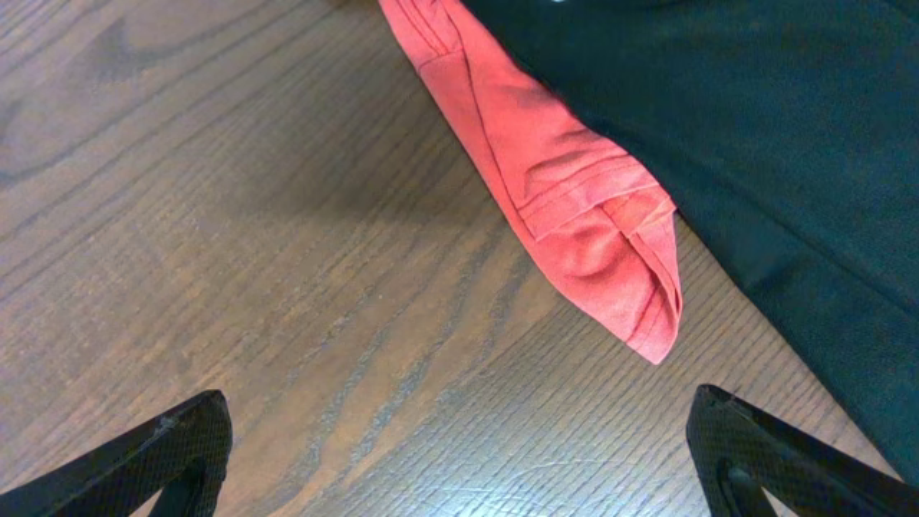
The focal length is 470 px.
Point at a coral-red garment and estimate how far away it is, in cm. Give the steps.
Location: (585, 206)
Edge pixels: (497, 200), (585, 126)
Size in pixels = √((585 − 497)² + (200 − 126)²) = 115 px
Real size ≈ 5.5 cm
Distance = focal length × real size / size in pixels = 470 × 5.5 / 115 = 22.5 cm
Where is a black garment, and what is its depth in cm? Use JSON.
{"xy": [751, 92], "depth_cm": 22.7}
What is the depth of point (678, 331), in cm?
22.3
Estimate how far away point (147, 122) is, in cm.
25.9
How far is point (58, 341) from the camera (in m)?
0.245
